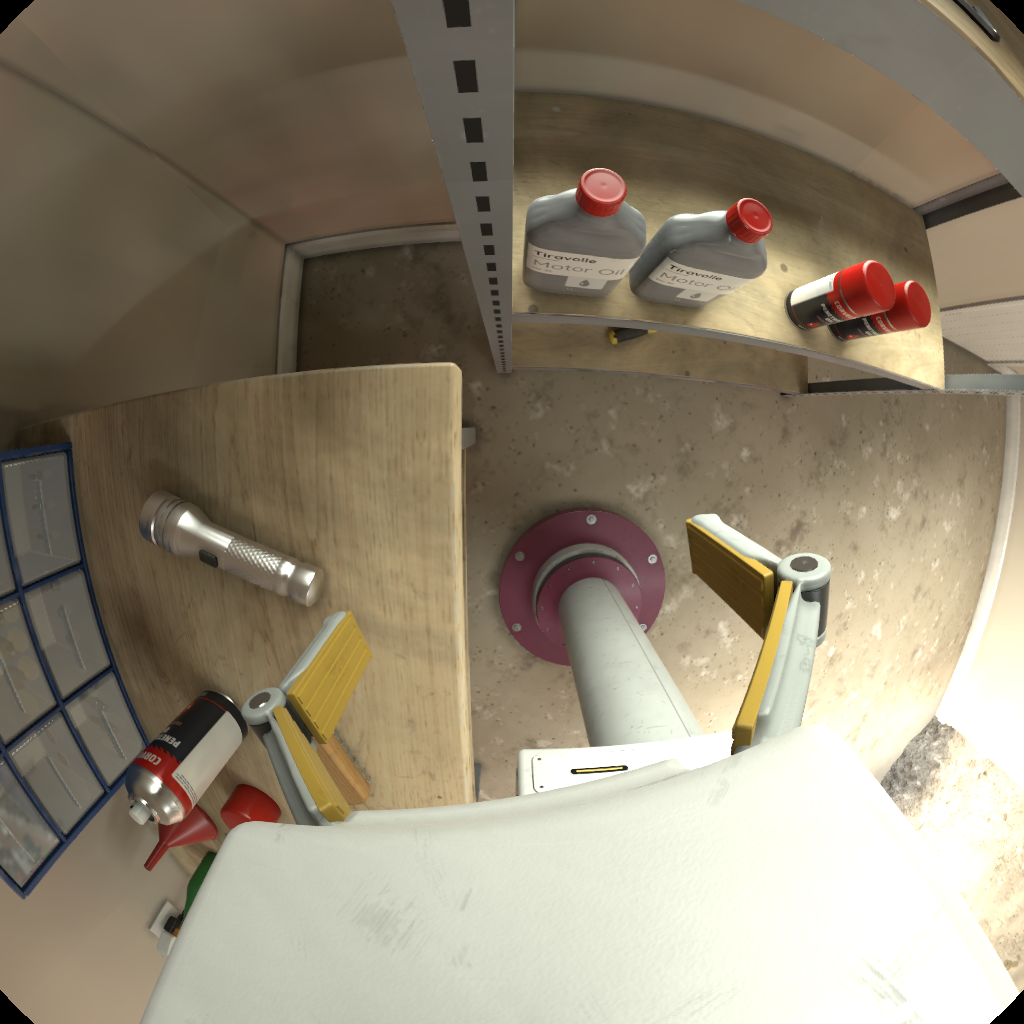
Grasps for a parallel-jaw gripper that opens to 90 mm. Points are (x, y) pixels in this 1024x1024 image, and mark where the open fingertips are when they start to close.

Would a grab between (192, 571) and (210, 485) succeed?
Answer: Yes

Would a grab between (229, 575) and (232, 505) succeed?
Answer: Yes

